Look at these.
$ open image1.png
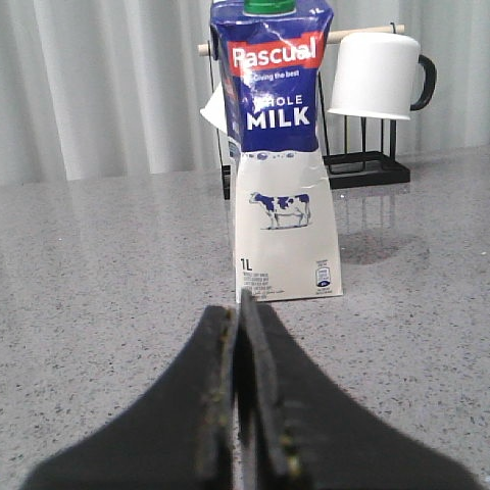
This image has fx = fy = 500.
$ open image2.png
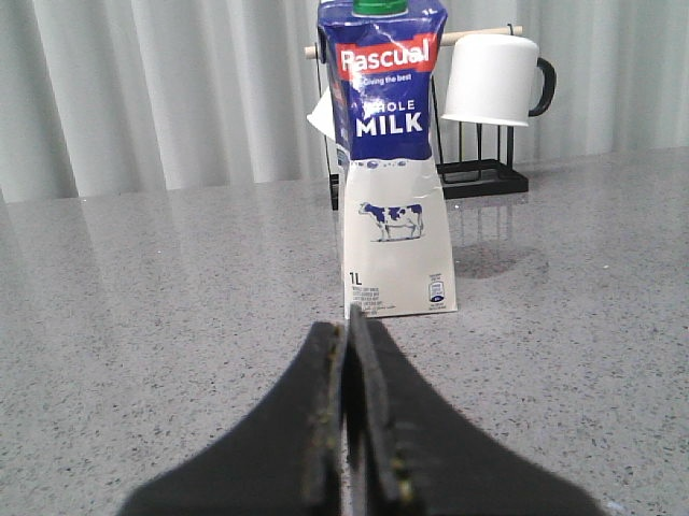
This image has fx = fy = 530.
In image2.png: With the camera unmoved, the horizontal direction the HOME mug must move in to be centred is left.
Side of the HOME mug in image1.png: right.
